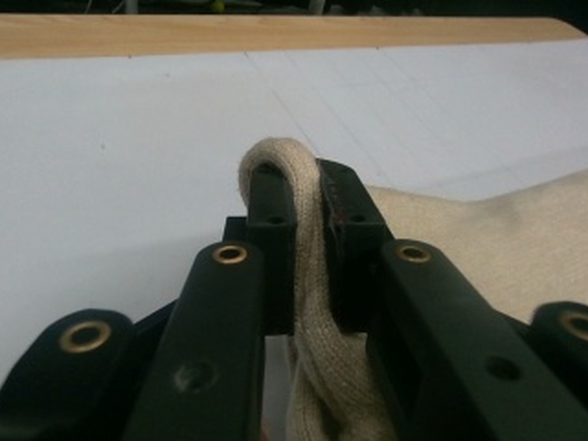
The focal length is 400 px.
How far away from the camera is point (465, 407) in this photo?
0.049 meters

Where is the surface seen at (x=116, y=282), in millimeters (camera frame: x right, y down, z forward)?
(-66, 23, 146)

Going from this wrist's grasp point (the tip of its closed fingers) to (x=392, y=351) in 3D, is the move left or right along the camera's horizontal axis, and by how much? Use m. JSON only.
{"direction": "right", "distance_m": 0.018}

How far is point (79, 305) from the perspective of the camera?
137mm

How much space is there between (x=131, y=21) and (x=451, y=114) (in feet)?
0.848

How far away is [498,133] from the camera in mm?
286

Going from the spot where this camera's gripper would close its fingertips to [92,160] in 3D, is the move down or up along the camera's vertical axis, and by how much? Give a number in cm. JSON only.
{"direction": "up", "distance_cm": 2.4}

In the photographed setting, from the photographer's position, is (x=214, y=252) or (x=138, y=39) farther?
(x=138, y=39)

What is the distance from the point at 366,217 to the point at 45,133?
17.5 centimetres

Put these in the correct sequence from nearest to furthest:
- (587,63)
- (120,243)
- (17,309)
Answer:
(17,309) → (120,243) → (587,63)

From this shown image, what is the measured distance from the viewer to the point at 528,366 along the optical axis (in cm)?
5.2

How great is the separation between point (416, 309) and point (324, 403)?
3.2cm

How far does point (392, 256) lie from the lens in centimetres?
7.7

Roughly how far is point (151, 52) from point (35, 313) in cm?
22.4

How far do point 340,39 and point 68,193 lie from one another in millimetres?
296

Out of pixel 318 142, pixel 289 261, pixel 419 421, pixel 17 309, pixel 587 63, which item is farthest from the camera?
pixel 587 63

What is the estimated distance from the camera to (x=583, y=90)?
0.373 m

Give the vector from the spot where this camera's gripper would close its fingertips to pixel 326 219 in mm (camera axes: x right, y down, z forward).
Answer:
(7, 4, -17)

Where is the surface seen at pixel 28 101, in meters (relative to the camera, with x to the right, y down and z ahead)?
(-0.137, -0.061, 0.199)

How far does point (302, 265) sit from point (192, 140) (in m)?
0.141

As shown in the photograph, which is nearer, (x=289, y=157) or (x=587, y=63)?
(x=289, y=157)

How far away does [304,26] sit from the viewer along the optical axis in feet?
1.234

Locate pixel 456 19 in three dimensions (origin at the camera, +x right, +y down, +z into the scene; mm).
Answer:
(194, -241, 482)

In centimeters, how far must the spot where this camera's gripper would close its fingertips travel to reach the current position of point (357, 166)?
12.6

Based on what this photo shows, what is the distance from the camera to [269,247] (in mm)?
83

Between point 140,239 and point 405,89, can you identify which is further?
point 405,89

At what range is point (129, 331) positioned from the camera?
0.201ft
